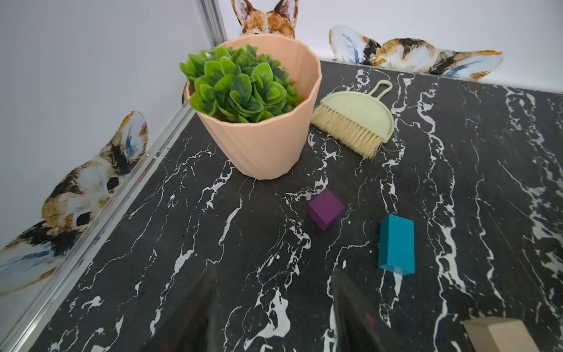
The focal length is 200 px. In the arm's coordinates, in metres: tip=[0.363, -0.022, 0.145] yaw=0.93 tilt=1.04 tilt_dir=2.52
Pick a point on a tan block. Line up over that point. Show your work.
Tan block: at (499, 334)
Spot straight below the gripper: (281, 295)
Error right in the image ≈ 0.174 m
Error up in the image ≈ -0.027 m
Image right, in the arm's axes = (cos(yaw), sin(yaw)) = (cos(0.93), sin(0.93)) = (0.598, 0.802)
Image up, in the arm's axes = (-sin(yaw), cos(yaw)) = (-0.802, 0.598)
Move = error right × image right + error up × image up = 0.174 × (0.598, 0.802) + (-0.027) × (-0.802, 0.598) = (0.126, 0.123) m
Goal = tip + move = (0.363, -0.022) + (0.126, 0.123) = (0.489, 0.101) m
Length of the move = √(0.126² + 0.123²) = 0.176 m
Lined up before the move (within 0.02 m)? 0.176 ≥ 0.02, so no
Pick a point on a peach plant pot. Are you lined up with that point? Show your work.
Peach plant pot: at (265, 143)
Spot straight below the gripper: (281, 295)
Error right in the image ≈ -0.011 m
Error up in the image ≈ 0.117 m
Image right, in the arm's axes = (cos(yaw), sin(yaw)) = (cos(0.93), sin(0.93)) = (0.598, 0.802)
Image up, in the arm's axes = (-sin(yaw), cos(yaw)) = (-0.802, 0.598)
Move = error right × image right + error up × image up = -0.011 × (0.598, 0.802) + 0.117 × (-0.802, 0.598) = (-0.100, 0.061) m
Goal = tip + move = (0.363, -0.022) + (-0.100, 0.061) = (0.263, 0.039) m
Length of the move = √((-0.100)² + 0.061²) = 0.117 m
Lined up (within 0.02 m)? 0.117 ≥ 0.02, so no
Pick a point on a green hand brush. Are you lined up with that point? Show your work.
Green hand brush: at (357, 119)
Spot straight below the gripper: (281, 295)
Error right in the image ≈ 0.124 m
Error up in the image ≈ 0.222 m
Image right, in the arm's axes = (cos(yaw), sin(yaw)) = (cos(0.93), sin(0.93)) = (0.598, 0.802)
Image up, in the arm's axes = (-sin(yaw), cos(yaw)) = (-0.802, 0.598)
Move = error right × image right + error up × image up = 0.124 × (0.598, 0.802) + 0.222 × (-0.802, 0.598) = (-0.104, 0.232) m
Goal = tip + move = (0.363, -0.022) + (-0.104, 0.232) = (0.259, 0.210) m
Length of the move = √((-0.104)² + 0.232²) = 0.254 m
Lined up (within 0.02 m)? 0.254 ≥ 0.02, so no
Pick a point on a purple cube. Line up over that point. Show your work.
Purple cube: at (325, 208)
Spot straight below the gripper: (281, 295)
Error right in the image ≈ 0.052 m
Error up in the image ≈ 0.077 m
Image right, in the arm's axes = (cos(yaw), sin(yaw)) = (cos(0.93), sin(0.93)) = (0.598, 0.802)
Image up, in the arm's axes = (-sin(yaw), cos(yaw)) = (-0.802, 0.598)
Move = error right × image right + error up × image up = 0.052 × (0.598, 0.802) + 0.077 × (-0.802, 0.598) = (-0.031, 0.088) m
Goal = tip + move = (0.363, -0.022) + (-0.031, 0.088) = (0.332, 0.066) m
Length of the move = √((-0.031)² + 0.088²) = 0.093 m
Lined up before the move (within 0.02 m)? 0.093 ≥ 0.02, so no
